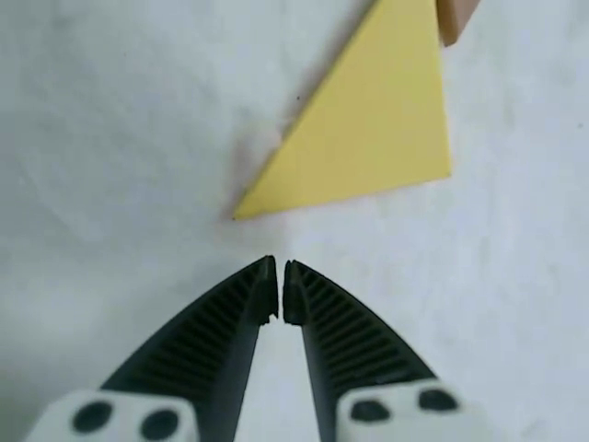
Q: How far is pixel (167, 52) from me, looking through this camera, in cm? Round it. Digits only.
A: 13
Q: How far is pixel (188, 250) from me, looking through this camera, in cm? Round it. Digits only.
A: 14
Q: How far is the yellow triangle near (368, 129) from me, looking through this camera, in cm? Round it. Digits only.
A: 14
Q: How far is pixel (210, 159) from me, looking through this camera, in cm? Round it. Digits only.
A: 14
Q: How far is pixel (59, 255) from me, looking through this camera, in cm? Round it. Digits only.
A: 14
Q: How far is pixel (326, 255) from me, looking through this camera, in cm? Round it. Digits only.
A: 15
